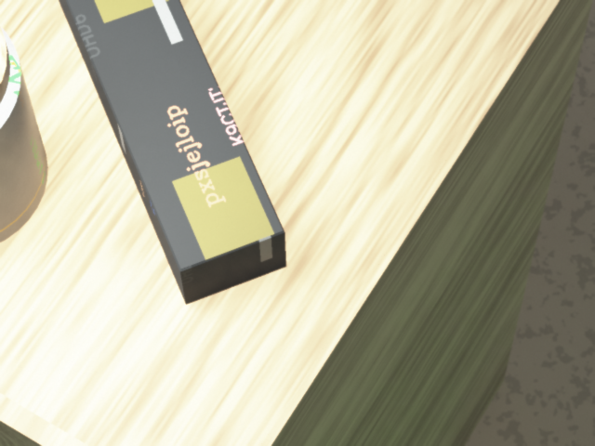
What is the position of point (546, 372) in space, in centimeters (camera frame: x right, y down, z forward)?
(20.7, 12.4, 157.8)

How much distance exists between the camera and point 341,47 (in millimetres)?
945

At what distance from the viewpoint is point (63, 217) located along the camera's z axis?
0.906 m

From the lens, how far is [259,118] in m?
0.929

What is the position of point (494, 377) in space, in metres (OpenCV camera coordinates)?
(0.156, 0.123, 1.501)

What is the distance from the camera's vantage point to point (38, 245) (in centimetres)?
90.0

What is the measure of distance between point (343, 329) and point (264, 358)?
3.9 centimetres

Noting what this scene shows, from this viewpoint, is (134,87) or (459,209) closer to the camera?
(134,87)

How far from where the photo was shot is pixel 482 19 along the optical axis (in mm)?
951

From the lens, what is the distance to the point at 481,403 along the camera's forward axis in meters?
1.509

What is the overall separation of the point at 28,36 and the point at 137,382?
0.642 feet

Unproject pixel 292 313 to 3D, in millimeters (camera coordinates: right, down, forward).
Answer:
(-2, 42, 883)

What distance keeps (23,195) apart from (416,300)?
0.777 feet

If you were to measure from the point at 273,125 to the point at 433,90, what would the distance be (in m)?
0.081

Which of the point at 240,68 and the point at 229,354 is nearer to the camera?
the point at 229,354

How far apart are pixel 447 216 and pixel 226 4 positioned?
0.515 ft

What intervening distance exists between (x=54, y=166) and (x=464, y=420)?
625 millimetres

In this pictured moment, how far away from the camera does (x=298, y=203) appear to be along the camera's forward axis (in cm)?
90.8

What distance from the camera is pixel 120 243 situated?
0.900m

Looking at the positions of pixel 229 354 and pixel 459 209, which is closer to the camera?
pixel 229 354

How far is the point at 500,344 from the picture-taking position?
143.3 cm
